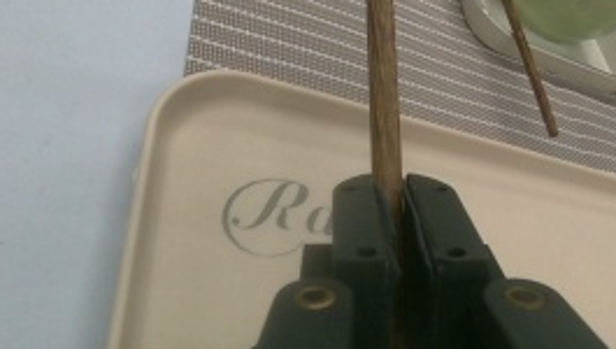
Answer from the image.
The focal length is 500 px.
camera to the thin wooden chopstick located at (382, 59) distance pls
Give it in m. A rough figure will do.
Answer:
0.11 m from the camera.
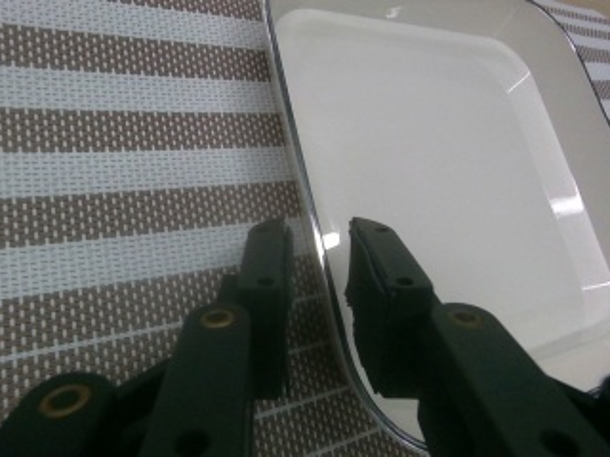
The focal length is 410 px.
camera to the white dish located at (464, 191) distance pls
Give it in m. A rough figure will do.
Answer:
0.16 m from the camera.
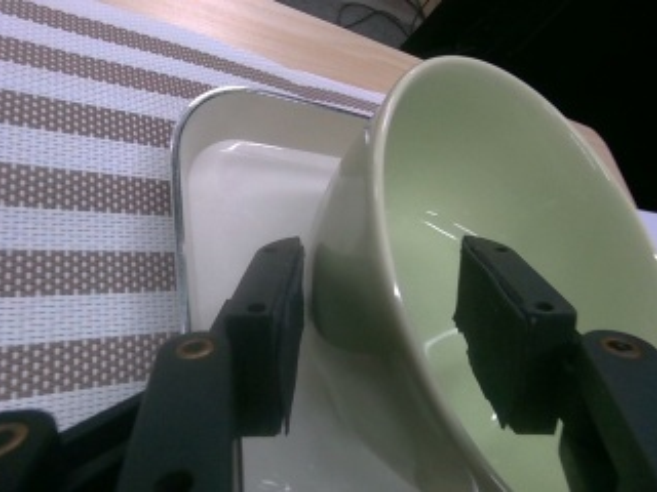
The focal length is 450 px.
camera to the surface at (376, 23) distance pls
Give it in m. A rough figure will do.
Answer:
1.64 m from the camera.
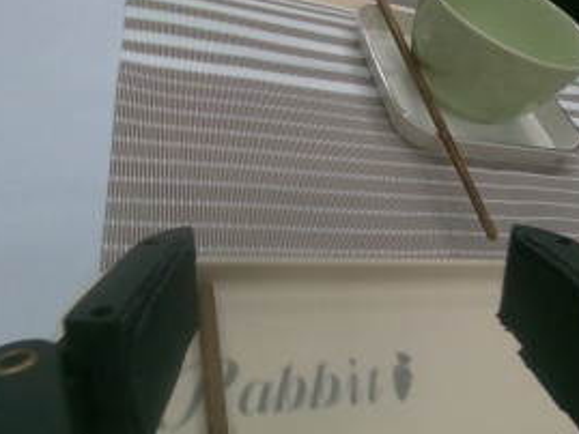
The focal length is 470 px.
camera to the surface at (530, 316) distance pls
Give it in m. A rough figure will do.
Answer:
0.09 m from the camera.
